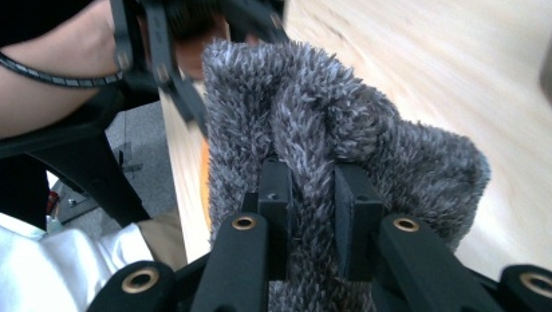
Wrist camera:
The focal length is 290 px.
Prompt: i need the depth for pixel <34, 263>
Answer in centimeters.
Response: I'd estimate 30.2 cm.

Prompt: Depth reading at pixel <243, 30> (centimeters)?
Response: Its depth is about 19.3 cm.

Prompt: Is pixel <265, 193> set back farther from the camera than pixel <40, 62>? Reply YES or NO.
Response: NO.

Prompt: Compute the depth of pixel <22, 279> in camera coordinates. Answer in centimeters.
Response: It's about 28.8 cm away.

